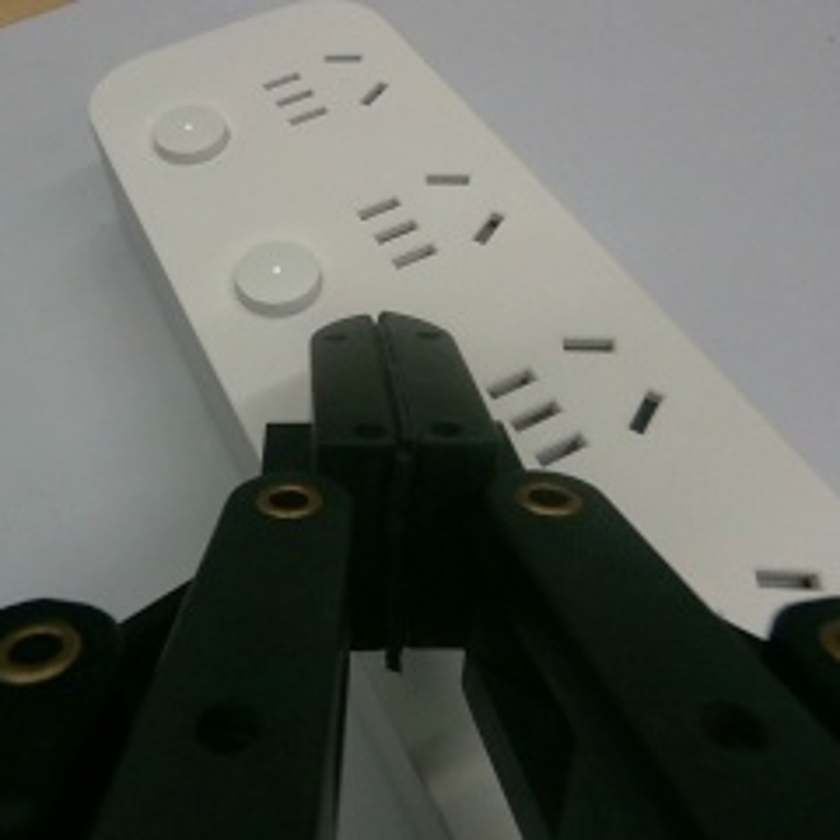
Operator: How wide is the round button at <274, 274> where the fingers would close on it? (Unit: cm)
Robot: 1.4
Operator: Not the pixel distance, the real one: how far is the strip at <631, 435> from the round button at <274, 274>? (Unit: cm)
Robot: 6.2
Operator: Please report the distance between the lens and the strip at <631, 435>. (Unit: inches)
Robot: 4.2
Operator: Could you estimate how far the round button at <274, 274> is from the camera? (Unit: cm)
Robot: 12.7
